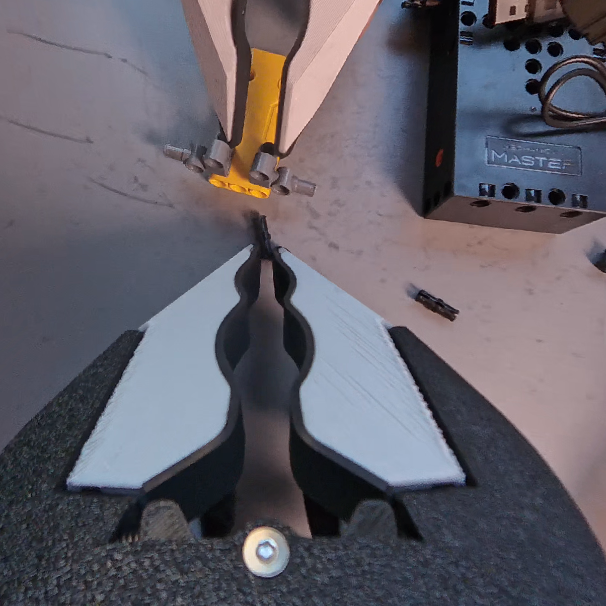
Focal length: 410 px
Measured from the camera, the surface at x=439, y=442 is 7.3 centimeters away.
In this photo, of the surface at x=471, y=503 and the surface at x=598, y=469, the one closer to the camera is the surface at x=471, y=503.
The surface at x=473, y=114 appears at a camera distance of 14.5 centimeters.
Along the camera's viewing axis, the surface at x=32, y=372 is 13.7 centimeters out.
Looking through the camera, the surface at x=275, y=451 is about 14.6 centimeters away.
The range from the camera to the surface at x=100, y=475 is 6.3 centimeters.
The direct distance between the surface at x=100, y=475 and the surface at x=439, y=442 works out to 5.7 centimeters.
